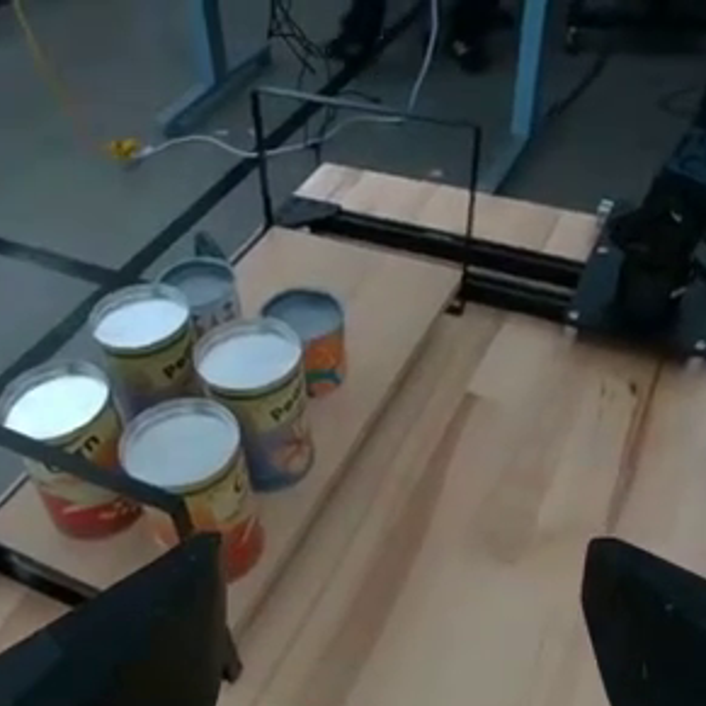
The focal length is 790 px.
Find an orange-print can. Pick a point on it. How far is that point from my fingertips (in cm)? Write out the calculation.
Where the fingertips would meet: pixel (422, 582), depth ≈ 11.0 cm
Orange-print can: pixel (304, 306), depth ≈ 58.4 cm
Ahead = object depth - fingertip depth = 58.4 - 11.0 = 47.4 cm
Right of the fingertips ≈ -4.4 cm
Down from the fingertips ≈ -12.1 cm
Distance = sqrt(ahead^2 + right^2 + down^2) = sqrt(47.4^2 + (-4.4)^2 + (-12.1)^2) = 49.1 cm
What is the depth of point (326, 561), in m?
0.554
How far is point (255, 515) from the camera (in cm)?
49.1
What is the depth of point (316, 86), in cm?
300.9
